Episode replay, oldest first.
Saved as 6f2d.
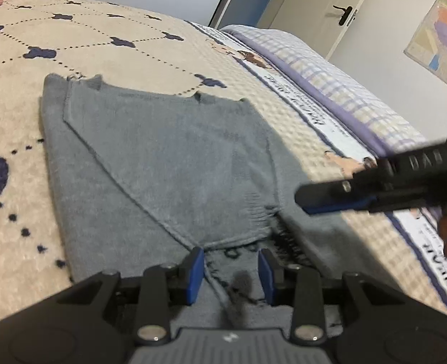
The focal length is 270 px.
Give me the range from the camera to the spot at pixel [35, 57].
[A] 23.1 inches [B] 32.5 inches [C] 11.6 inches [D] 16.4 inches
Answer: C
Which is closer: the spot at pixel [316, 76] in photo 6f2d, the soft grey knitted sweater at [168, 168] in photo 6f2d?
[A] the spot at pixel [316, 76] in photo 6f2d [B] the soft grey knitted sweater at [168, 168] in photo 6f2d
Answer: B
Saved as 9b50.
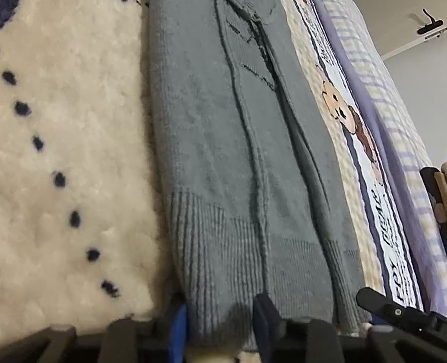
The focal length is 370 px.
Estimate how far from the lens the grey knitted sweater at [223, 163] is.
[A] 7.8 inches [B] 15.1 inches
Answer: A
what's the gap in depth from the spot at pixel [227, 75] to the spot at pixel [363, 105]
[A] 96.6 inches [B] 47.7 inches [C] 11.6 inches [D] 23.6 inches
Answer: D
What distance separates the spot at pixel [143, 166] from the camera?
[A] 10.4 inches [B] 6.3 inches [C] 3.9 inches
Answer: B
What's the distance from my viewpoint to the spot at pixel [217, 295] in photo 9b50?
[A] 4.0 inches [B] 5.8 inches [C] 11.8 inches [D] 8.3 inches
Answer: B
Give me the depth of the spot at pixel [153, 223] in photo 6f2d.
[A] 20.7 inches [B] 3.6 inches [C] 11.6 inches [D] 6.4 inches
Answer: D
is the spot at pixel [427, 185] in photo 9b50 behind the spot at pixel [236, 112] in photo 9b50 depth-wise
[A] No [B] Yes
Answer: B
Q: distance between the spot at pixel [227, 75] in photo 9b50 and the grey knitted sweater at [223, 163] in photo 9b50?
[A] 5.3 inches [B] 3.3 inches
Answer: B
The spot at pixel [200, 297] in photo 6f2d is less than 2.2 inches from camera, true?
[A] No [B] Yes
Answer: A
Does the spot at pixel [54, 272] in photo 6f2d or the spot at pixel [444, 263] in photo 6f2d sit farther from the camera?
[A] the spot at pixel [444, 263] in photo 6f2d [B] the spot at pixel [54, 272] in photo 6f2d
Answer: A
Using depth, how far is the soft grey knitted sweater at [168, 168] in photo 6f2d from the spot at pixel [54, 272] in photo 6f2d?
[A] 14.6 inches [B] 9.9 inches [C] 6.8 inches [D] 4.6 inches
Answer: D
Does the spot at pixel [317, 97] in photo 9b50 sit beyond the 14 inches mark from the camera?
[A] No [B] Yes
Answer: B
